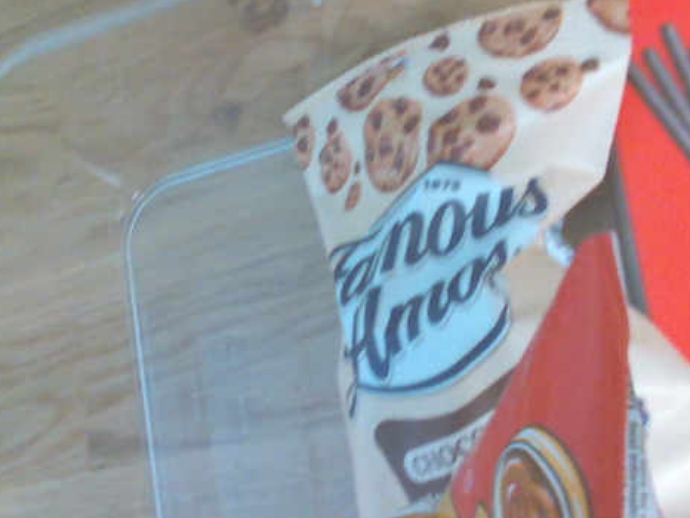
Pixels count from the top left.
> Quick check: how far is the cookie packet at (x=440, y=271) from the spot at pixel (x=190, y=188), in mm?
117 millimeters.
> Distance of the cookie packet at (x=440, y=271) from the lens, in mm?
227 millimeters.
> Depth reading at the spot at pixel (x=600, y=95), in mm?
232 millimeters.
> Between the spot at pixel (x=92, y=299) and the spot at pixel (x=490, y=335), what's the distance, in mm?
155 millimeters.
